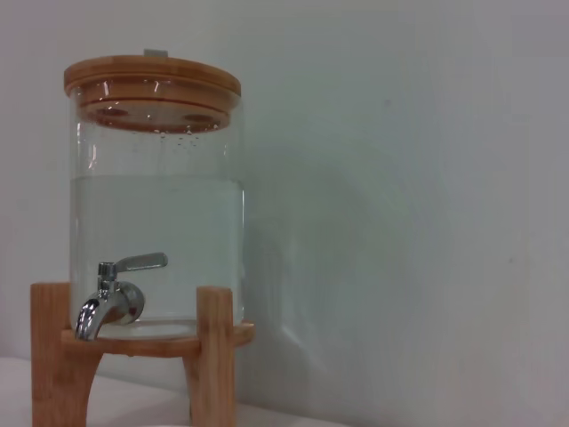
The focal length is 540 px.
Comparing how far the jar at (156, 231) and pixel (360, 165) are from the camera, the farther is pixel (360, 165).
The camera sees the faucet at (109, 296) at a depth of 16 inches.
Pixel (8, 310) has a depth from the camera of 33 inches.
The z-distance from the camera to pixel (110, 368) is 29 inches.
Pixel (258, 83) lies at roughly 24 inches from the camera.
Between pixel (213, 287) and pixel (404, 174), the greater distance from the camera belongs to pixel (404, 174).
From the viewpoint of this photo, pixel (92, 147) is 17 inches away.
